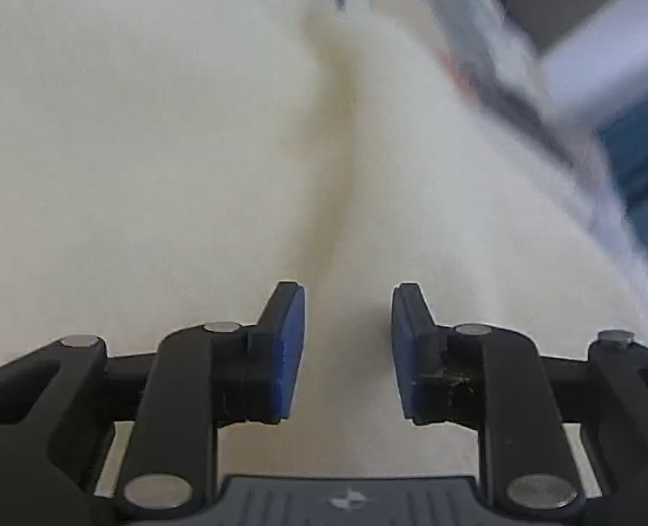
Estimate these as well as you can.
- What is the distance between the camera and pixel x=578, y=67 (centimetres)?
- 181.4 centimetres
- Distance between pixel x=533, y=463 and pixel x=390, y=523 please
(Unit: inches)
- 0.7 inches
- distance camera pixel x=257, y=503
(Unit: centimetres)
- 6.6 centimetres
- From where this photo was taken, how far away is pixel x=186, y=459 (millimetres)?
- 72 millimetres
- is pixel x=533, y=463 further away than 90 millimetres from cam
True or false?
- false
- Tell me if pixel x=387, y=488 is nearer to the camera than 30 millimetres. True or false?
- false
